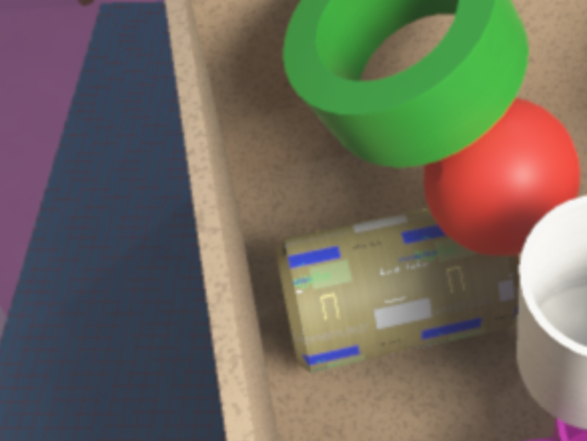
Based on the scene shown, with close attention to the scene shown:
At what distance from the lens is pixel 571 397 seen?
41.6 cm

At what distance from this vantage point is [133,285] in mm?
625

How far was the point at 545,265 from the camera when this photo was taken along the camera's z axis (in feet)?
1.430

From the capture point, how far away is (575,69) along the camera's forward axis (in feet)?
2.109

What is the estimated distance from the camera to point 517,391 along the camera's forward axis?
546mm
